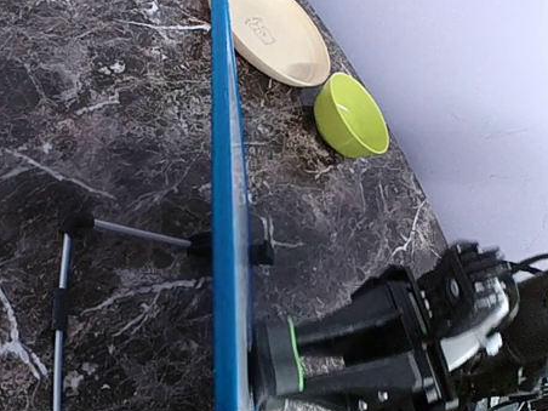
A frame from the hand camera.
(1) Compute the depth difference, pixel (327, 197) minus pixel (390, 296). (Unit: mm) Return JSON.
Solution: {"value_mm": 230}
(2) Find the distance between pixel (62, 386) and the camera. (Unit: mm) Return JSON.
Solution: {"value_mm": 210}
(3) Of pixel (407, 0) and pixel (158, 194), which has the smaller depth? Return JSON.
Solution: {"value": "pixel (158, 194)"}
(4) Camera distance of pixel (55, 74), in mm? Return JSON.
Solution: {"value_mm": 284}
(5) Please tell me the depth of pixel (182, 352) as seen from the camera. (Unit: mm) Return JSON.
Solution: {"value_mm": 278}
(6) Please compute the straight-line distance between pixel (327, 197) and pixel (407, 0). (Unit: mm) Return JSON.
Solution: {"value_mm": 438}
